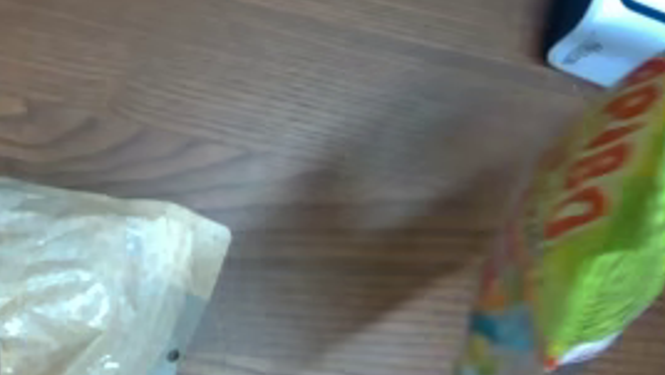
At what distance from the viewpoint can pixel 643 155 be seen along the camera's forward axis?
20.6 cm

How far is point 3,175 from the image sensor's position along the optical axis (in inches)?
17.45

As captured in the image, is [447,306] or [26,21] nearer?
[26,21]

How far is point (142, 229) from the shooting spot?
438 mm

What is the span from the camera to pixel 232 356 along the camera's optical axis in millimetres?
462

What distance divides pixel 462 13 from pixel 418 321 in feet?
0.654

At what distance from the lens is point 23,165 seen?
17.61 inches

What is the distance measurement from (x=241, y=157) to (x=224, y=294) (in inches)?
3.20

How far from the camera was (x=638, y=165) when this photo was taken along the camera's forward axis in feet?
0.677

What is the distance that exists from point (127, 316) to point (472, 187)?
8.92 inches

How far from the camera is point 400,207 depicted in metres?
0.501

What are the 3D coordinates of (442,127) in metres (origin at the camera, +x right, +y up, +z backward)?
(0.068, 0.037, -0.515)

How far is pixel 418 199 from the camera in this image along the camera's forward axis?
1.655 feet

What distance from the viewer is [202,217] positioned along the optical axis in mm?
467

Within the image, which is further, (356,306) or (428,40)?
(428,40)

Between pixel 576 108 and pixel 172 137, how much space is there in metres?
0.264

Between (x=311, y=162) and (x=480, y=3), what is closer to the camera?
(x=311, y=162)

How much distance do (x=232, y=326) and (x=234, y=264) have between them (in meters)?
0.036

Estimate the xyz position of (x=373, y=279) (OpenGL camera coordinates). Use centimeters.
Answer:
(2.3, -5.5, -49.0)

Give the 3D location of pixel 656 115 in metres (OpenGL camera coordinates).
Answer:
(0.081, 0.018, -0.211)

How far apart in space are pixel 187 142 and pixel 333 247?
107 mm
